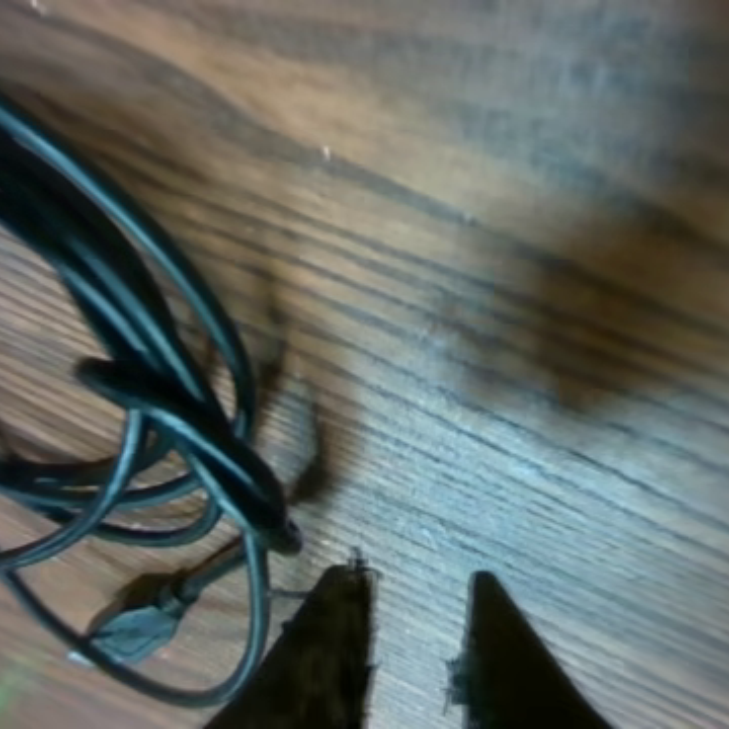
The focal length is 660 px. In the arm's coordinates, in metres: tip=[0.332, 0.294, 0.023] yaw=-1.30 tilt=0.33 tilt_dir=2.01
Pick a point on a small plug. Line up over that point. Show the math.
Small plug: pixel (134, 626)
Going straight down, the gripper lands at: (476, 480)
Offset right in the image ≈ -0.084 m
Offset up in the image ≈ -0.061 m
Image right, in the arm's axes = (cos(yaw), sin(yaw)) = (cos(-1.30), sin(-1.30)) = (0.267, -0.964)
Image up, in the arm's axes = (-sin(yaw), cos(yaw)) = (0.964, 0.267)
Move = offset right × image right + offset up × image up = -0.084 × (0.267, -0.964) + (-0.061) × (0.964, 0.267) = (-0.081, 0.065) m
New position = tip + move = (0.332, 0.294) + (-0.081, 0.065) = (0.251, 0.359) m
Length of the move = √((-0.081)² + 0.065²) = 0.104 m
Lined up before the move (within 0.02 m)? 0.104 ≥ 0.02, so no
